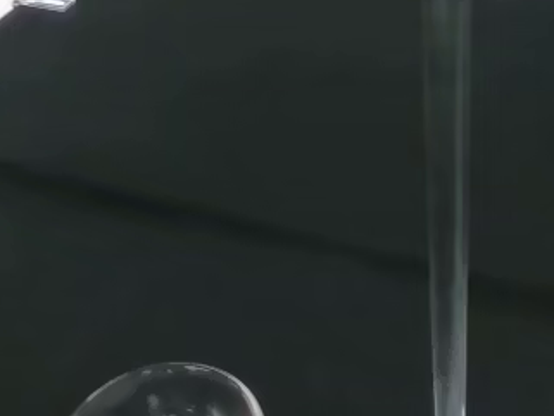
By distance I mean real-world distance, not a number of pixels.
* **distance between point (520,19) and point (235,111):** 0.210 m.
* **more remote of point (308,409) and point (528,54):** Point (528,54).
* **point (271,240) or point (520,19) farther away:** Point (520,19).
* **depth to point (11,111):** 0.681 m.
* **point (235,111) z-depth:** 0.656 m.
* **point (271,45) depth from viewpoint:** 0.713 m.
